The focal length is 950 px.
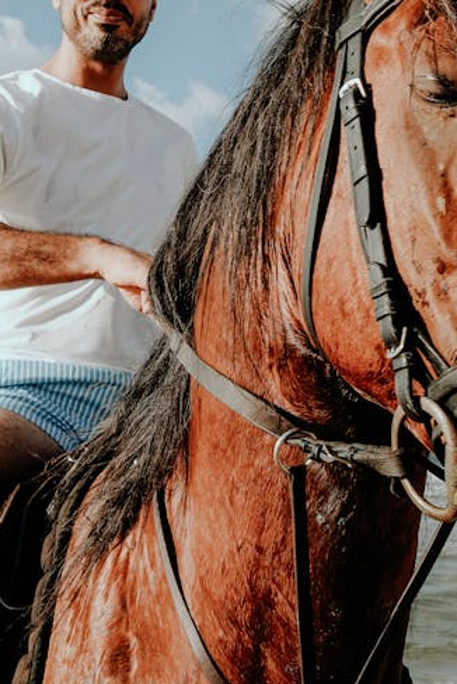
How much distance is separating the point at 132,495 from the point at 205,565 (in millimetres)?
311

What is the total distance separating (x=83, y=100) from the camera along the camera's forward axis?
3030 mm

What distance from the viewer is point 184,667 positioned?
70.9 inches

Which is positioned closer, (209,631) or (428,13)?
(428,13)

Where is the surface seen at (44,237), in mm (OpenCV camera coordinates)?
(-435, -247, 2214)

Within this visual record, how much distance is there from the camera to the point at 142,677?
184 cm

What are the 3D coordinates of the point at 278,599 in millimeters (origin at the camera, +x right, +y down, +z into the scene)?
(87, 454, 1718)

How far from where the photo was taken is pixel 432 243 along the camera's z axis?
1368mm

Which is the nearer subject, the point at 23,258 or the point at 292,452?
the point at 292,452

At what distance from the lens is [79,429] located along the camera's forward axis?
8.84 ft

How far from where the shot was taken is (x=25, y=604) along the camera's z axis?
7.24 ft

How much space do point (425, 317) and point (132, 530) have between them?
0.91 m

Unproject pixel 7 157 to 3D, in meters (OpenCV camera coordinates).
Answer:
(-0.66, -0.55, 2.80)

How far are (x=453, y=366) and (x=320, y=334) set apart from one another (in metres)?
0.27

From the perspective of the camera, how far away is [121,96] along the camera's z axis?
3.24 m

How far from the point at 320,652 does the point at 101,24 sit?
216 centimetres

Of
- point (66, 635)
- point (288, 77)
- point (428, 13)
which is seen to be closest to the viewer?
point (428, 13)

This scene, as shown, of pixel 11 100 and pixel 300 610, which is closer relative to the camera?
pixel 300 610

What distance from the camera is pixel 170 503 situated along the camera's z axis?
76.4 inches

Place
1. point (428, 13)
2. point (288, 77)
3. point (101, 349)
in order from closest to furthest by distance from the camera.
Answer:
point (428, 13) → point (288, 77) → point (101, 349)

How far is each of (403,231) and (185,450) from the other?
728 millimetres

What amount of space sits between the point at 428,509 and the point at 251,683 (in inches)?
22.3

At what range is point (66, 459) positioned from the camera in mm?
2374
